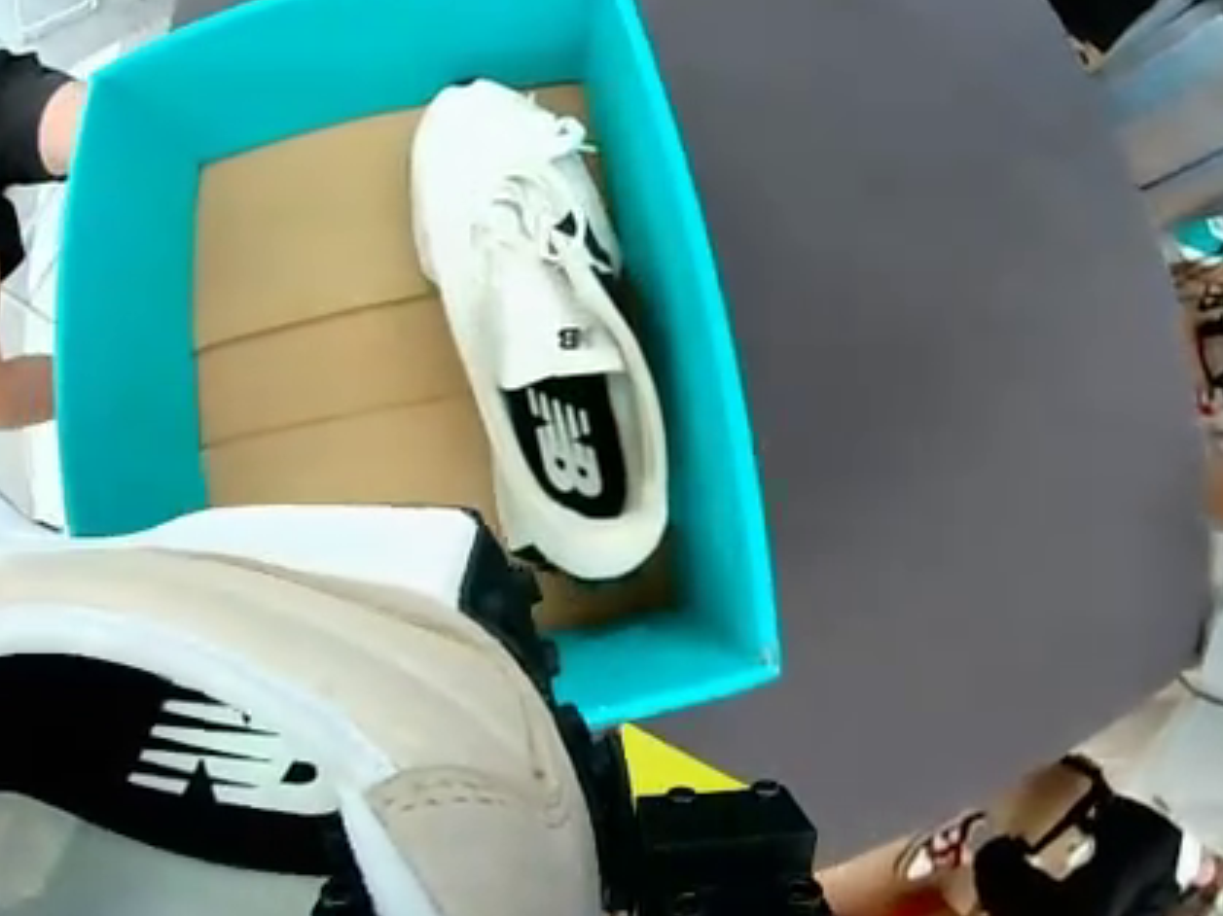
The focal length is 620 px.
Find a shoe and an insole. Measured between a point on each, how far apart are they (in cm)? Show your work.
Shoe: at (515, 243), depth ≈ 27.2 cm
Insole: at (561, 418), depth ≈ 31.7 cm
Offset in the image plane ≈ 8.1 cm
Depth offset = 31.7 - 27.2 = 4.5 cm
Total distance = sqrt(offset in the image plane^2 + depth offset^2) = sqrt(8.1^2 + 4.5^2) = 9.3 cm
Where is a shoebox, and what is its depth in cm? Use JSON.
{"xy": [258, 354], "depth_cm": 34.5}
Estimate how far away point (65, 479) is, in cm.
20.6
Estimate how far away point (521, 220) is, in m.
0.276
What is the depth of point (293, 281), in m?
0.346
